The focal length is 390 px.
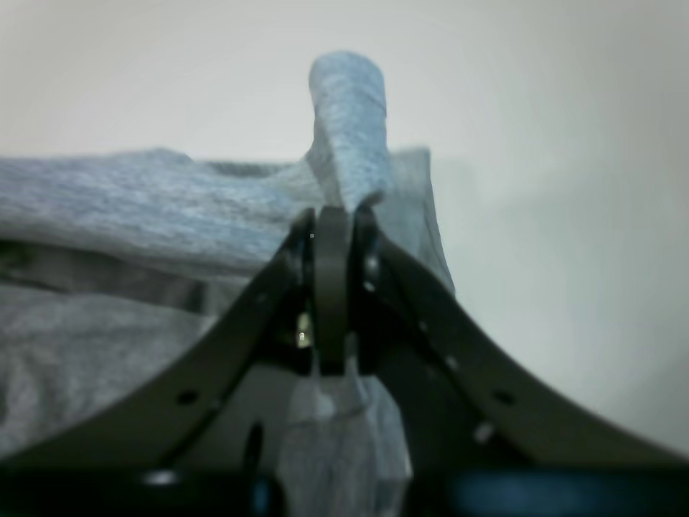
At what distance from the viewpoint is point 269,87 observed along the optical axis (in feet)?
0.787

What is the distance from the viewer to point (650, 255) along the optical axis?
0.243 metres

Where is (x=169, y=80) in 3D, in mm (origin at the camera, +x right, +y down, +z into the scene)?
(-102, -104, 237)

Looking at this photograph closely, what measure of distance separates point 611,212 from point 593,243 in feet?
0.084

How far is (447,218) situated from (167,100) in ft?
0.588

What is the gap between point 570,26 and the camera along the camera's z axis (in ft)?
0.844

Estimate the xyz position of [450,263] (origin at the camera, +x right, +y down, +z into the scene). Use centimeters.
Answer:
(6.5, 0.3, 23.5)

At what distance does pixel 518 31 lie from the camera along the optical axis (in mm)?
254

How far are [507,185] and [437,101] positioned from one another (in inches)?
2.72

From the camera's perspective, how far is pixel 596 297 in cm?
23.7

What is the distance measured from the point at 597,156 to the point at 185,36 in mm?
270

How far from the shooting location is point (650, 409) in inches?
9.09

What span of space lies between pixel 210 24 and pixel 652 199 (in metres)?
0.303

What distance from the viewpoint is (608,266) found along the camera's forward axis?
0.240m

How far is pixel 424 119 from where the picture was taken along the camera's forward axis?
0.800 feet

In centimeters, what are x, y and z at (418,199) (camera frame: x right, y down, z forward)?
(4.4, -3.5, 23.1)

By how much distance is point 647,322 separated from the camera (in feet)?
0.778

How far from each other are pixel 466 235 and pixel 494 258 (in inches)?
0.87
